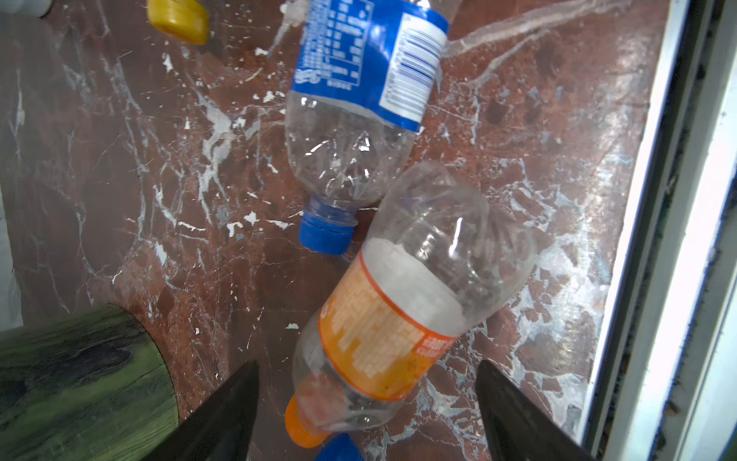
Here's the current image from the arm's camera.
Question: If a banner gradually covered the image from the top down, which of the blue-capped bottle @ (372, 45) or the blue cap @ (326, 237) would be hidden first?
Answer: The blue-capped bottle.

Question: If y counts upward from the bottom of the image, does max(y of the blue cap @ (326, 237), y of the blue-capped bottle @ (372, 45)) equal the y of the blue cap @ (326, 237)?
Answer: No.

